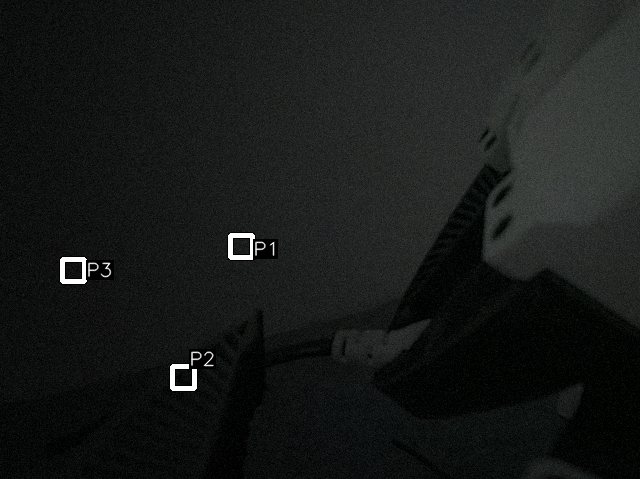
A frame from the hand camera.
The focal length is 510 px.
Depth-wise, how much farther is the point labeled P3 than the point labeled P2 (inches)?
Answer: 13.6 in more distance.
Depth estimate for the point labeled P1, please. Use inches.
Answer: About 19.6 in.
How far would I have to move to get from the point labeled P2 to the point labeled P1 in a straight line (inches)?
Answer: Looks like 15.8 in.
